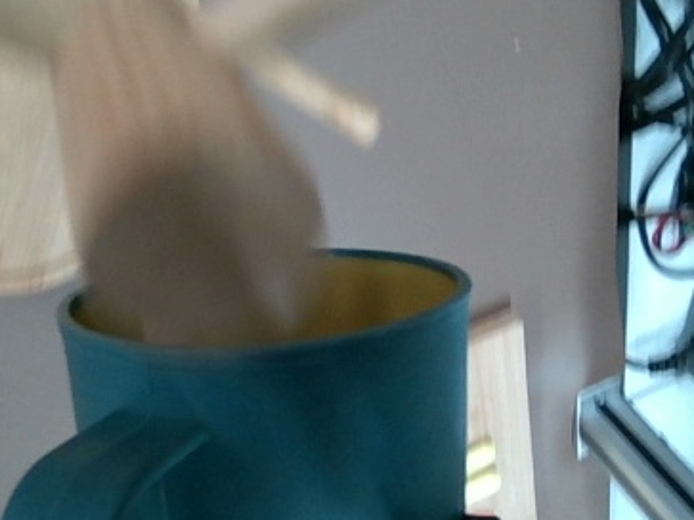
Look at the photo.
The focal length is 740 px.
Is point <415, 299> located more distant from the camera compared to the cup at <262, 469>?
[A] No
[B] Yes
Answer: B
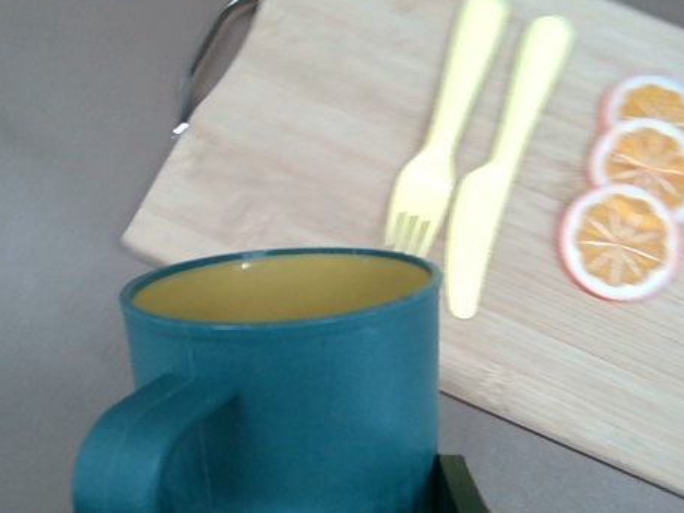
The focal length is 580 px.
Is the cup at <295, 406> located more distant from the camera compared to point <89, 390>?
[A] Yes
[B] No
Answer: B
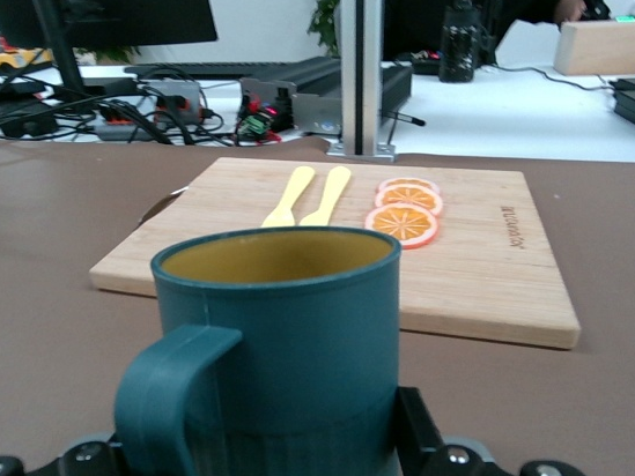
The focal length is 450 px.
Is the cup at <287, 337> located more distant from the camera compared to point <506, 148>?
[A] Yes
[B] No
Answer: B
